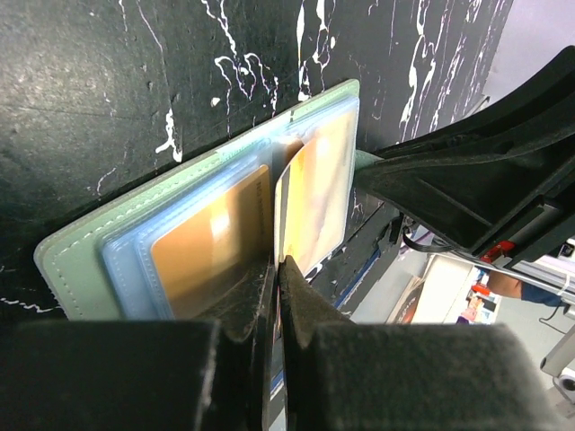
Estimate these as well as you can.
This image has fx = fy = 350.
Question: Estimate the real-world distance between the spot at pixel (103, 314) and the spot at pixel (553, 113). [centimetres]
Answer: Approximately 19.4 centimetres.

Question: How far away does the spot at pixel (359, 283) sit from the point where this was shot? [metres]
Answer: Maybe 0.347 metres.

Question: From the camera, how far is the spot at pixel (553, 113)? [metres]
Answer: About 0.154 metres from the camera.

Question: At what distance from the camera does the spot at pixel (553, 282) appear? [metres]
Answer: Close to 0.658 metres.

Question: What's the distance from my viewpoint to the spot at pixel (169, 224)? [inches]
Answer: Somewhere near 4.1 inches.

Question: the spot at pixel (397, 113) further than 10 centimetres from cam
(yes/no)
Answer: Yes

